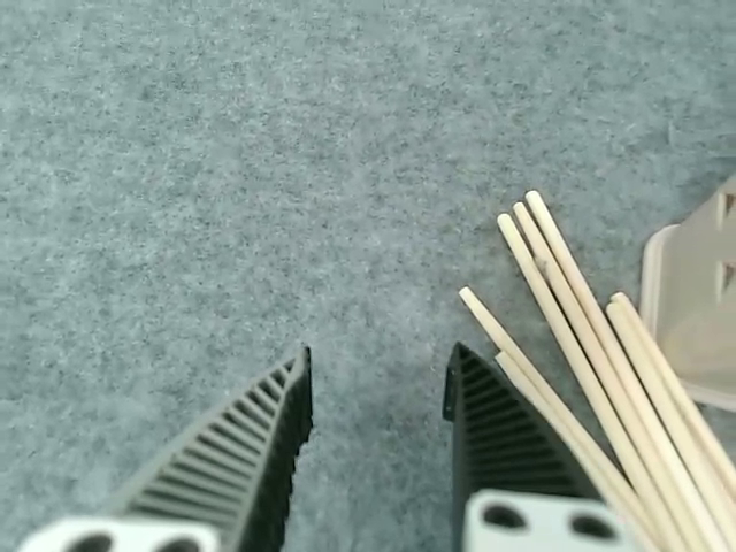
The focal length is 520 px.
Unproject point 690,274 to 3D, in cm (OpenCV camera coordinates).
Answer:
(11.3, -0.2, 18.1)

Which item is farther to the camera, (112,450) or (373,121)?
(373,121)

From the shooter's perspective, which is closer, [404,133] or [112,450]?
[112,450]

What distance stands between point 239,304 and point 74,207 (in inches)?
3.35

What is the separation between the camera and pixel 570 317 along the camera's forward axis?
190mm

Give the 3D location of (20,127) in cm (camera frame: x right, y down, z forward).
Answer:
(-15.6, -6.9, 23.5)

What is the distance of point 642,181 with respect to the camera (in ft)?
0.734

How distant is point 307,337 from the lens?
19.6cm

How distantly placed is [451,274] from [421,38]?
0.129 metres

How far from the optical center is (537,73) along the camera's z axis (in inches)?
9.67

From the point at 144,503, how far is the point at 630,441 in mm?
151

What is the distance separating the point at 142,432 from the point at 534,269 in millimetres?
155

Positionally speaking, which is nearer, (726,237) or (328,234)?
(726,237)

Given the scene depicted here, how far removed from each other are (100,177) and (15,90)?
0.066m

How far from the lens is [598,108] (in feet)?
0.779

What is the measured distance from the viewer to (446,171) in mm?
226

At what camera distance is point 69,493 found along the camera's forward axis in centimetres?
17.4

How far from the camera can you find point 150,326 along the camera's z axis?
19.8cm

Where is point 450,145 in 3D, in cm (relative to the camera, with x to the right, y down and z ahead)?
(3.7, -5.9, 23.0)

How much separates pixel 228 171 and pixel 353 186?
0.055 m

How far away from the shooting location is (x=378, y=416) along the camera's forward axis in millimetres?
186
